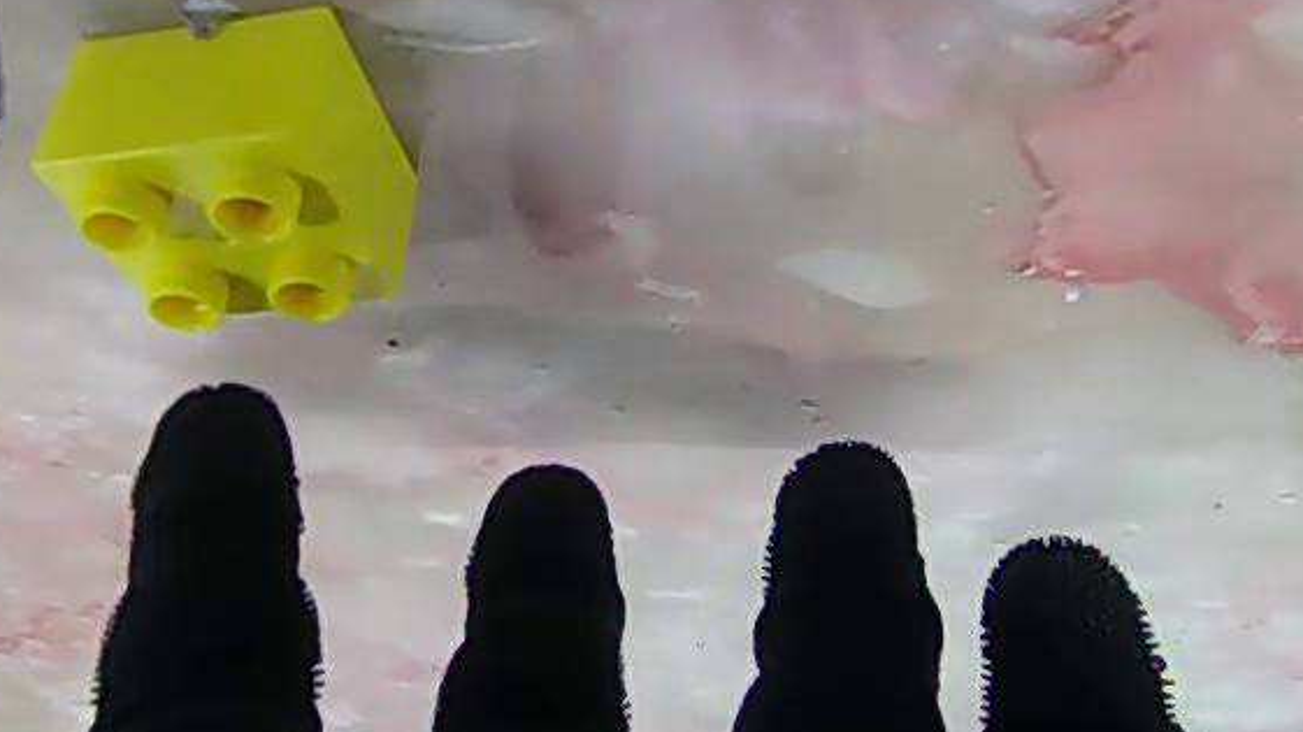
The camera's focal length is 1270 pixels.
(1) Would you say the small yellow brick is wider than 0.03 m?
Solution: yep
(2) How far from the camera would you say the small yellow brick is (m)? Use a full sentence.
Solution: The photo places the small yellow brick at a depth of 0.139 m.
